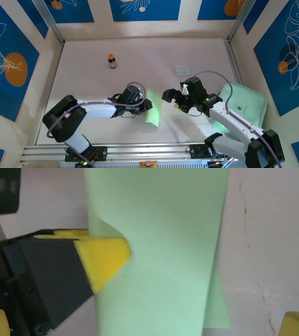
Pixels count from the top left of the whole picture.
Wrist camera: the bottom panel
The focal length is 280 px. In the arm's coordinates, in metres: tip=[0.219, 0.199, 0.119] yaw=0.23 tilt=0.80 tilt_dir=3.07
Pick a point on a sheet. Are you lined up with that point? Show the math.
Sheet: at (160, 217)
Going straight down, the gripper lands at: (269, 248)
Offset right in the image ~ -0.070 m
Offset up in the image ~ 0.010 m
Image right, in the arm's axes = (cos(yaw), sin(yaw)) = (cos(0.23), sin(0.23)) = (0.974, 0.228)
Image up, in the arm's axes = (-sin(yaw), cos(yaw)) = (-0.228, 0.974)
Move = offset right * image right + offset up * image up = -0.070 * (0.974, 0.228) + 0.010 * (-0.228, 0.974) = (-0.070, -0.006) m
Target = tip + move = (0.219, 0.199) + (-0.070, -0.006) = (0.149, 0.193) m
Length of the move = sqrt((-0.070)**2 + (-0.006)**2) = 0.070 m
Lined up (within 0.02 m)? 0.070 >= 0.02, so no
